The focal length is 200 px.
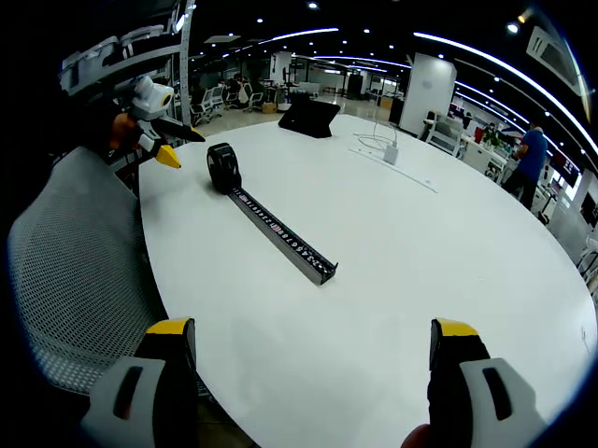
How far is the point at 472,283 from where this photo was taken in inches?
9.26

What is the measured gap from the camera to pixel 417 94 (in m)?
3.685

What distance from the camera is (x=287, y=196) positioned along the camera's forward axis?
35.8 centimetres

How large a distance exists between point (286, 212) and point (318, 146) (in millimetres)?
351

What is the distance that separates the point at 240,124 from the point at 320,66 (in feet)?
12.514

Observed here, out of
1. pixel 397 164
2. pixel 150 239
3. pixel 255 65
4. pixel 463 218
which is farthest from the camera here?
pixel 255 65

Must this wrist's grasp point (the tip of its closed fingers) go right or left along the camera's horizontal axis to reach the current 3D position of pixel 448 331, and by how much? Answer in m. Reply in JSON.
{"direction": "right", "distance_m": 0.075}

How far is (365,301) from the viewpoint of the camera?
0.708 ft

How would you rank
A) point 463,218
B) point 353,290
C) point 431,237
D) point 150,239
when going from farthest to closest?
point 463,218 → point 431,237 → point 150,239 → point 353,290

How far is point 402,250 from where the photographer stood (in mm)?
280

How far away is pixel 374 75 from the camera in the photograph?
4.640 m

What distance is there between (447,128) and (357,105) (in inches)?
134.59

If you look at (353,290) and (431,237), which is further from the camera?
(431,237)

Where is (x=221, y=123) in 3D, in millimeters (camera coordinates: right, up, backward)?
(-1788, 2241, -3482)

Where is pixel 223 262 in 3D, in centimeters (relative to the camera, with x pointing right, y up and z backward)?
(-10.8, -4.3, -23.9)

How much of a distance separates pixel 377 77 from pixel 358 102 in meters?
1.241

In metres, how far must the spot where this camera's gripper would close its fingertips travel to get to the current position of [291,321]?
0.079

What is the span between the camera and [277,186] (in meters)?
0.382

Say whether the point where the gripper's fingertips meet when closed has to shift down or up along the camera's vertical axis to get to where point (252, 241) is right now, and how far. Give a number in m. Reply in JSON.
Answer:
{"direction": "up", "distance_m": 0.045}

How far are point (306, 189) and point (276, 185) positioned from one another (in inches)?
2.41

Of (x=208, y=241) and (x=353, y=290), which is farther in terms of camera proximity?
(x=208, y=241)

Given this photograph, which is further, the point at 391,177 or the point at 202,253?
the point at 391,177

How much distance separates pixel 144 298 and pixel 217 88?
5133mm

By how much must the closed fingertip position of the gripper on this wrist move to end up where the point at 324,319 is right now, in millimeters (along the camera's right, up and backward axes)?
(15, -35, -72)

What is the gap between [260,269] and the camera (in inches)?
9.40

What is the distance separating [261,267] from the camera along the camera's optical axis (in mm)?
241

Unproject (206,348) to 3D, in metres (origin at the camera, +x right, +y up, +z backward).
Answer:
(-0.102, -0.122, -0.157)
